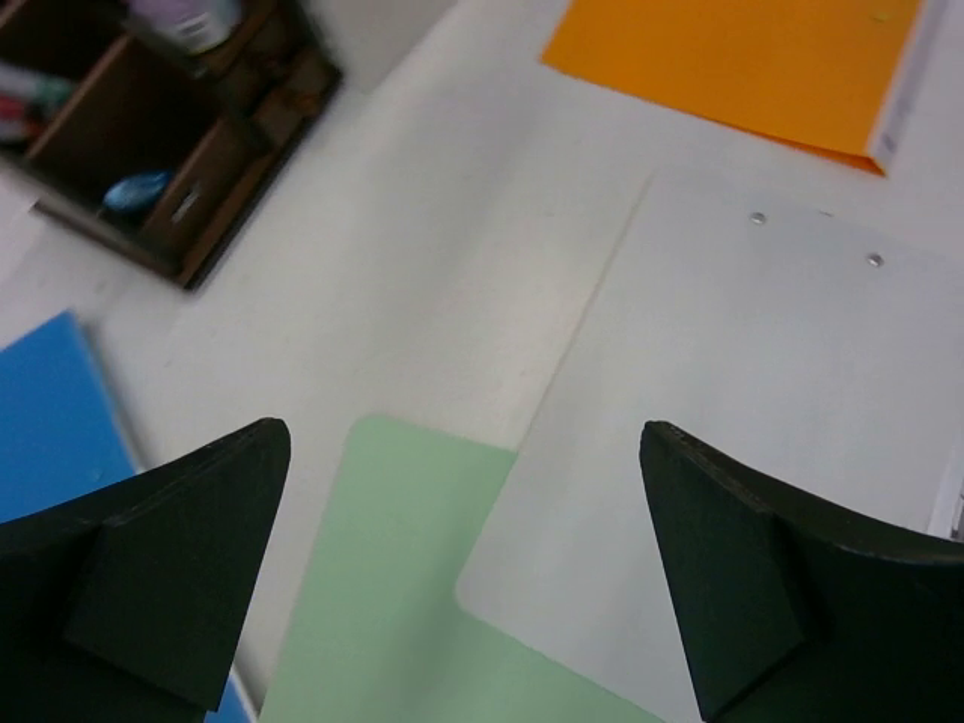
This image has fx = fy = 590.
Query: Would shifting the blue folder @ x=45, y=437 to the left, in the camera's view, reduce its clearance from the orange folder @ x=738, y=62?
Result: No
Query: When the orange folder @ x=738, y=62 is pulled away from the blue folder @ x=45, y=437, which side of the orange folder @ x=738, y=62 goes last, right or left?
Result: Left
